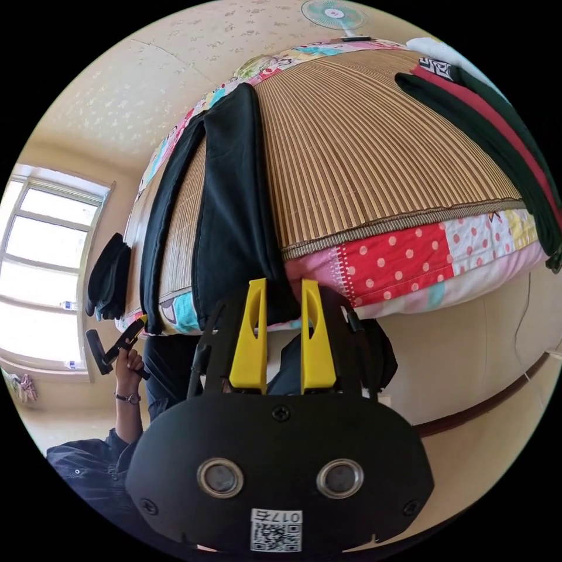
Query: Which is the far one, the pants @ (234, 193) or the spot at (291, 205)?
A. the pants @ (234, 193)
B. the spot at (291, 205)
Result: A
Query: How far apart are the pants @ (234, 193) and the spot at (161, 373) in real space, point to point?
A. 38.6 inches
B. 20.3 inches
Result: B
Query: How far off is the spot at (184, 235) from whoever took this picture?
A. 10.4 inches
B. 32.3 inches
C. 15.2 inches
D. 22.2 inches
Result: A
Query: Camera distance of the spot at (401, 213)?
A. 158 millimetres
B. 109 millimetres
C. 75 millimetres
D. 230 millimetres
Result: B
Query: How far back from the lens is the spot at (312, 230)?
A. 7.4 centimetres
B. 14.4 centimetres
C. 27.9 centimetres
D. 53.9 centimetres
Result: B
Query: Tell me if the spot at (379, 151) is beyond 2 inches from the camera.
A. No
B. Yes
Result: B
